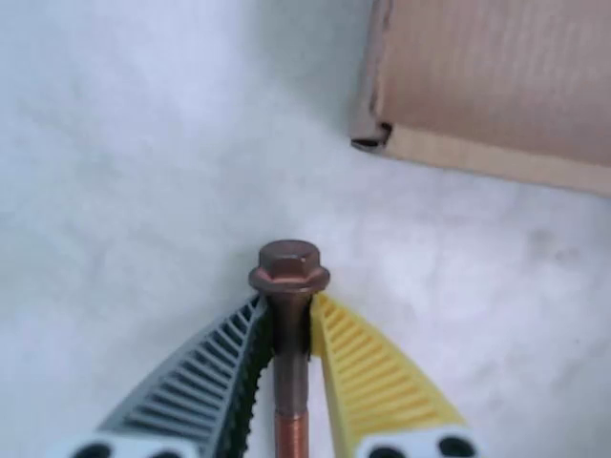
[request] How far away does the spot at (106,68) sit from the point where this was shot?
A) 0.116m
B) 0.214m
C) 0.730m
D) 0.395m
[reply] A)
[request] Tell me the distance from the viewpoint to the spot at (137,14).
A) 0.114m
B) 0.070m
C) 0.188m
[reply] A)
[request] What distance separates the bolt at (289,271) from the camera?
A) 0.112m
B) 0.260m
C) 0.171m
D) 0.397m
[reply] A)
[request] How far off is the spot at (292,326) from whoever took this picture?
A) 0.243m
B) 0.354m
C) 0.115m
D) 0.167m
[reply] C)
